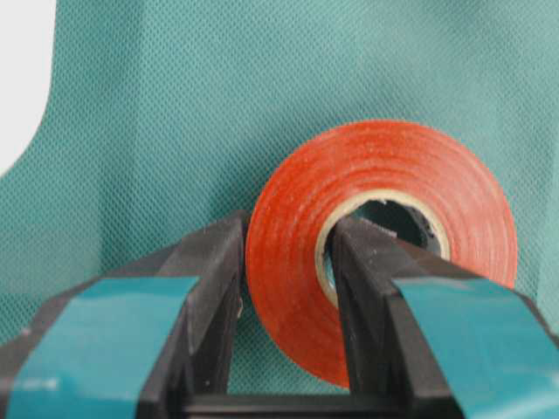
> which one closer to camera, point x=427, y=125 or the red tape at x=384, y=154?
the red tape at x=384, y=154
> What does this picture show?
It shows my gripper with one of its fingers reaching into the hole of a red-orange roll, above a teal fabric surface.
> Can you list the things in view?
I can see a red-orange roll of tape, my black and teal gripper fingers, a teal fabric surface and part of a white object at the left edge.
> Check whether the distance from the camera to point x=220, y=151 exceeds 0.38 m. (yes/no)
no
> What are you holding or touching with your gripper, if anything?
A red-orange roll of tape
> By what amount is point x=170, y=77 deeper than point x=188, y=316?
roughly 0.07 m
